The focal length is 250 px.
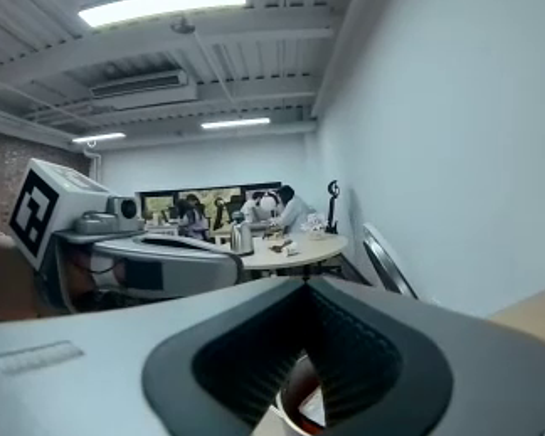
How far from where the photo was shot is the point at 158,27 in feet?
6.044

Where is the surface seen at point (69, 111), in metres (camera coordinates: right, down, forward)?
(-3.189, -1.430, 3.206)

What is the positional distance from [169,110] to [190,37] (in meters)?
2.185

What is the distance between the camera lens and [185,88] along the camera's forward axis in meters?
2.912

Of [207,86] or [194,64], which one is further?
[207,86]

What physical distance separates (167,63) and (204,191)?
210.7cm

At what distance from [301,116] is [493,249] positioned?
3628 mm

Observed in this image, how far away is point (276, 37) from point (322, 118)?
177.8 cm

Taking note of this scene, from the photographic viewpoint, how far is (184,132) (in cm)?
396.0

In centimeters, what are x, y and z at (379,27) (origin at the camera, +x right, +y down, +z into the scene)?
(69.3, -122.9, 126.3)

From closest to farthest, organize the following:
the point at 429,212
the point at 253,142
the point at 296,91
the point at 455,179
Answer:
the point at 455,179
the point at 429,212
the point at 296,91
the point at 253,142

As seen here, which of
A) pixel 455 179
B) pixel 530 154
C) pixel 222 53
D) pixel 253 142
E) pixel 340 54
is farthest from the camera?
pixel 253 142

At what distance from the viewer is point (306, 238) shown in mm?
1822

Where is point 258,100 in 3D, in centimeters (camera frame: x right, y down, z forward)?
(-25.8, -183.0, 370.1)

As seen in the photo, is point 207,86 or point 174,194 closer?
point 207,86

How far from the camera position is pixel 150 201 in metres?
4.435

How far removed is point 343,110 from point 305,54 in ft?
3.297

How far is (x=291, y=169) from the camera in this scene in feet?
13.396

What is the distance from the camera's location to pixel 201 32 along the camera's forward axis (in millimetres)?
1855

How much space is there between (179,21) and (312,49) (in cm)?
177.2

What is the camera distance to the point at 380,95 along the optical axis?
1516 mm

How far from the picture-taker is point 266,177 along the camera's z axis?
13.527 feet

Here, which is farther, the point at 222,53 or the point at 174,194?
the point at 174,194
